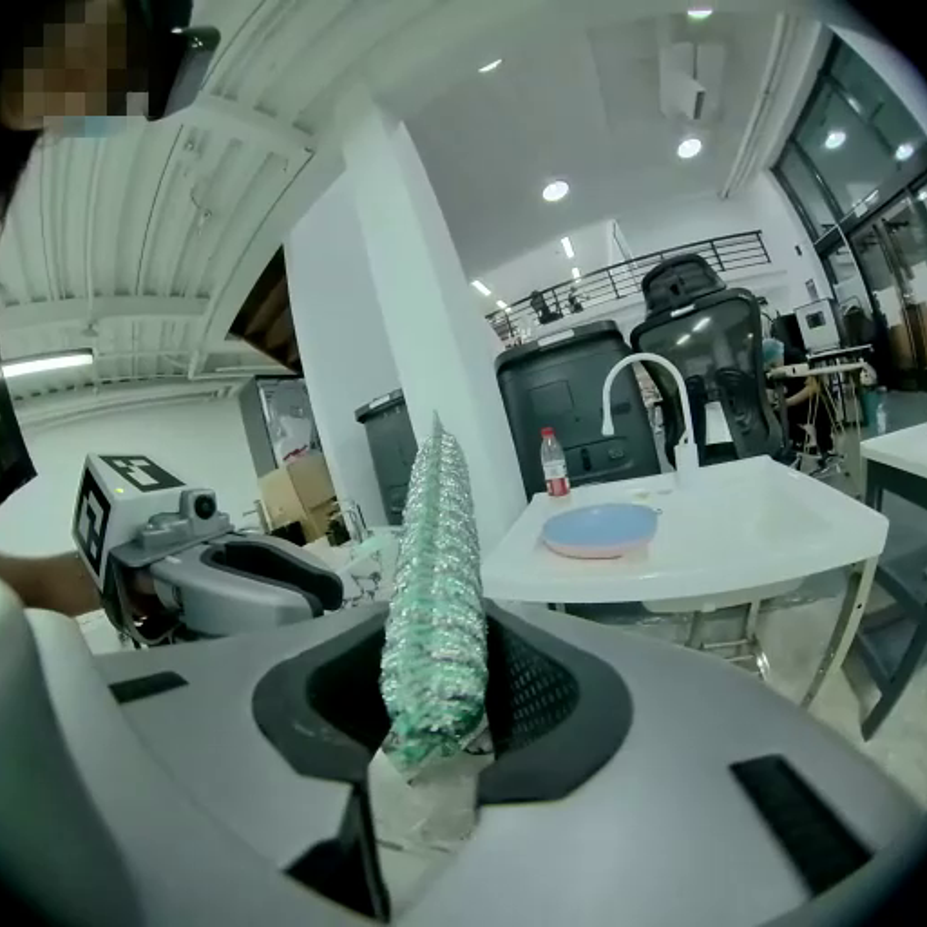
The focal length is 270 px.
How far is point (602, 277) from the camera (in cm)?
452.7
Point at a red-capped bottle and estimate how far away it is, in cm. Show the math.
Location: (556, 464)
Endpoints: (547, 427), (559, 495)
Size in pixels = sqrt((559 - 547)^2 + (495 - 427)^2) = 69 px
Physical size: about 19.3 cm
Distance = focal length * physical size / size in pixels = 270 * 19.3 / 69 = 75.5 cm
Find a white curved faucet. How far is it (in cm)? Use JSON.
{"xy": [688, 457], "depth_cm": 54.4}
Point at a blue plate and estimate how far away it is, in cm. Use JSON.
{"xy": [598, 529], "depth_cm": 58.3}
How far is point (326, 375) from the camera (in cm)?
144.1
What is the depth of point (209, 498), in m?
0.17
